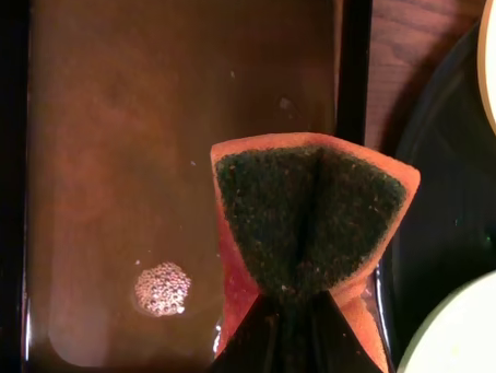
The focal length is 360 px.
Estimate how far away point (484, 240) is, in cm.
22.6
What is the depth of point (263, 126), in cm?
20.7
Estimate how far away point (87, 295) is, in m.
0.20
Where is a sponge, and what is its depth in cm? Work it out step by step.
Location: (314, 193)
Endpoints: (298, 318), (319, 135)
Size in the image = √((319 - 298)² + (318 - 135)²) = 184 px
Physical size ≈ 4.3 cm
Distance from the camera = focal length · physical size / size in the image = 360 · 4.3 / 184 = 8.4 cm
